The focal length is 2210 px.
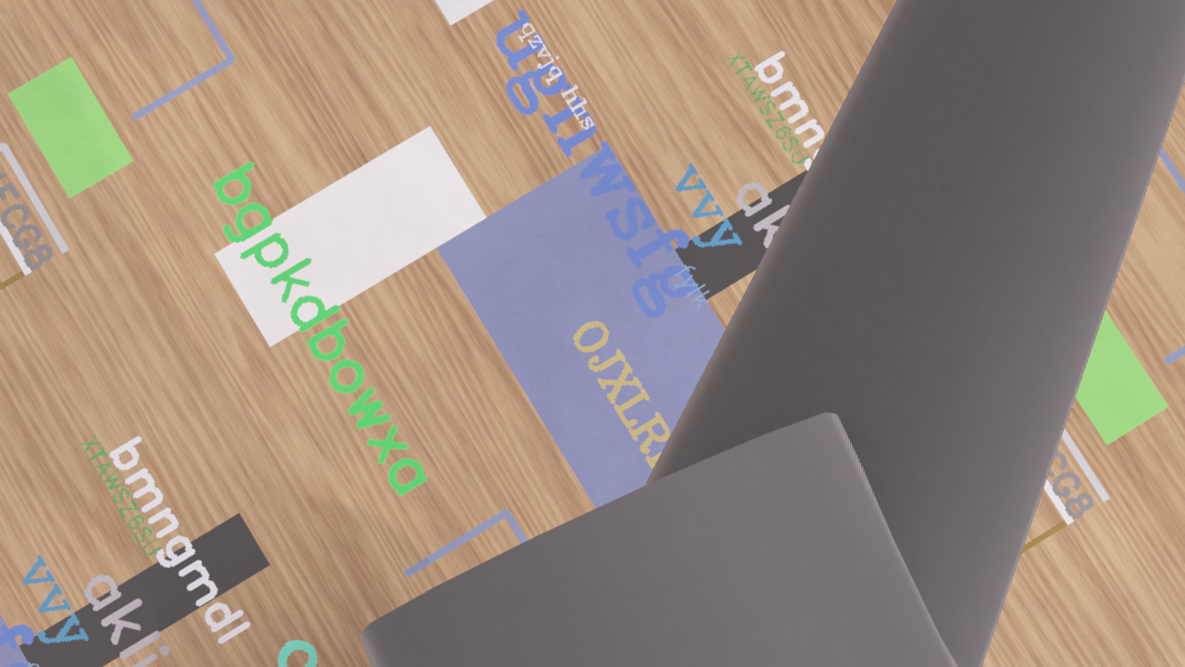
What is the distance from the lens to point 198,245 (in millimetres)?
603

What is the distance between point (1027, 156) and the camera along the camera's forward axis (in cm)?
29.2

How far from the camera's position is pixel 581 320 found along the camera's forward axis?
60.0 cm

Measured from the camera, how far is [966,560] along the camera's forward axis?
252mm

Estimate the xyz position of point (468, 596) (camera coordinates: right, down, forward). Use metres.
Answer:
(-0.013, 0.027, 0.225)

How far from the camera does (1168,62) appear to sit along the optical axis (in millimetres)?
326

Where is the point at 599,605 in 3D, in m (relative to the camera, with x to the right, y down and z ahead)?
(0.001, 0.027, 0.220)

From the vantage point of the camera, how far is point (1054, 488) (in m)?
0.594

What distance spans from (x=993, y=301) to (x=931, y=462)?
0.094 ft

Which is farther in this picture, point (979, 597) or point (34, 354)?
point (34, 354)

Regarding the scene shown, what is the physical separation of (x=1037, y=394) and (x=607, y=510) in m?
0.075

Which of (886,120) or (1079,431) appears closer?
(886,120)

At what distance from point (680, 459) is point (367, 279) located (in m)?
0.349

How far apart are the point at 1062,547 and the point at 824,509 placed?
1.237ft

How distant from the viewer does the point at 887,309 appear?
0.268 meters

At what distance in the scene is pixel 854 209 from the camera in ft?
0.935

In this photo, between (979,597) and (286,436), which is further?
(286,436)

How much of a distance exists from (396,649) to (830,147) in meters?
0.108

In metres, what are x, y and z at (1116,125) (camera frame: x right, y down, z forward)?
(0.072, -0.029, 0.306)

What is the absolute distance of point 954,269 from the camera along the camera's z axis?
0.903ft

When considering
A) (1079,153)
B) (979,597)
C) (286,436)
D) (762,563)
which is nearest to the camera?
(762,563)

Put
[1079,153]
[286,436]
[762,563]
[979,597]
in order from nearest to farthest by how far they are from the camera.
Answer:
[762,563] → [979,597] → [1079,153] → [286,436]

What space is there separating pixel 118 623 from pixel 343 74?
16.0 cm
